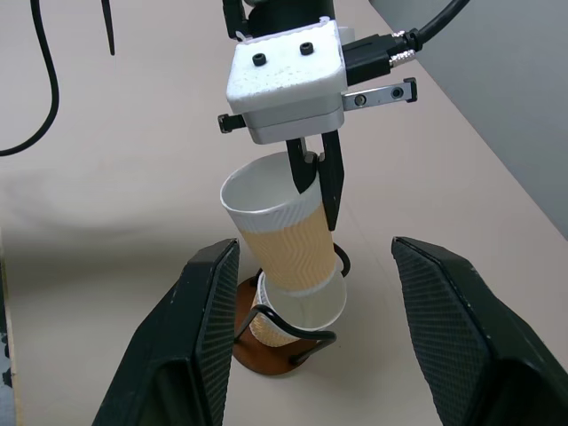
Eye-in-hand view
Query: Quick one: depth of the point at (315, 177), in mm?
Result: Approximately 221 mm.
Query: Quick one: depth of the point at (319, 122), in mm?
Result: Approximately 153 mm.
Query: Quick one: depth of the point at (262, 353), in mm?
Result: Approximately 350 mm.
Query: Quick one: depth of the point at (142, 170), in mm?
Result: Approximately 438 mm.
